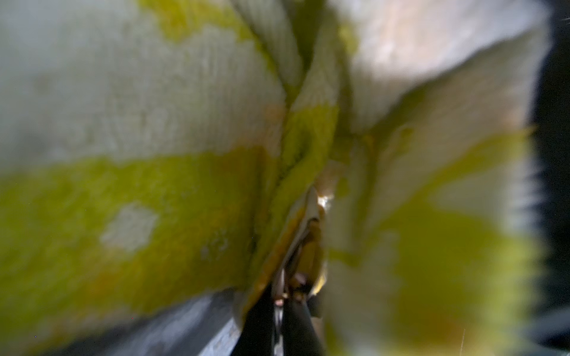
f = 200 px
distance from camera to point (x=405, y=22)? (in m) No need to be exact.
It's 0.04 m away.
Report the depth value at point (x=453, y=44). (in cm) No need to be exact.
The camera is 5 cm from point (x=453, y=44).
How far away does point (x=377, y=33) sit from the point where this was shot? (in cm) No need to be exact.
Roughly 5 cm from the viewpoint.
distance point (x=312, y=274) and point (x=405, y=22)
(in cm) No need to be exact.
roughly 8 cm
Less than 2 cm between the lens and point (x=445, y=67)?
No
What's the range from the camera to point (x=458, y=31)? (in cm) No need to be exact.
Approximately 5 cm.
